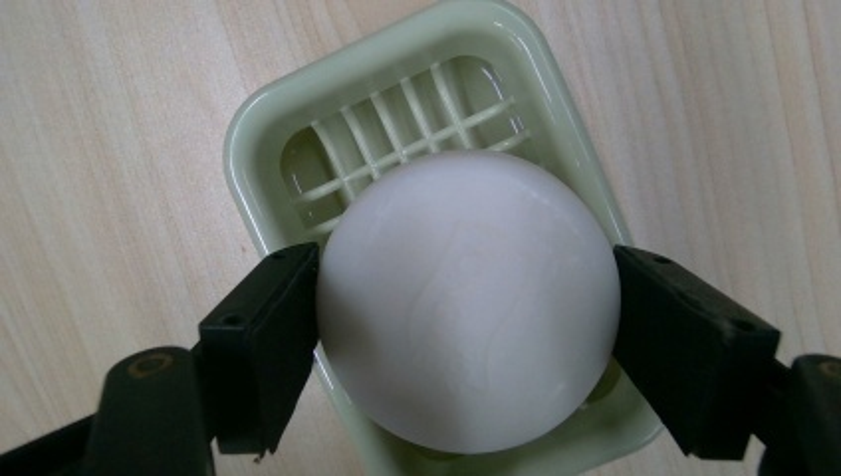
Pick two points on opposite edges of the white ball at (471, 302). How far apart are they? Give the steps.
Physical size ≈ 5.2 cm
Endpoints: (318, 302), (617, 302)
Size in the image = 617 − 318 = 299 px
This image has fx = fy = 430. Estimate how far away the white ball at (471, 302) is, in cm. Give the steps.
Distance = focal length × physical size / size in the image = 430 × 5.2 / 299 = 7.5 cm
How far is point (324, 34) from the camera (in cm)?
13.3
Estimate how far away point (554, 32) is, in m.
0.130
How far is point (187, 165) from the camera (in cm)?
13.9
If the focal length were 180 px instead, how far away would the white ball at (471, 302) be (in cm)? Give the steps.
Distance = focal length × physical size / size in the image = 180 × 5.2 / 299 = 3.1 cm
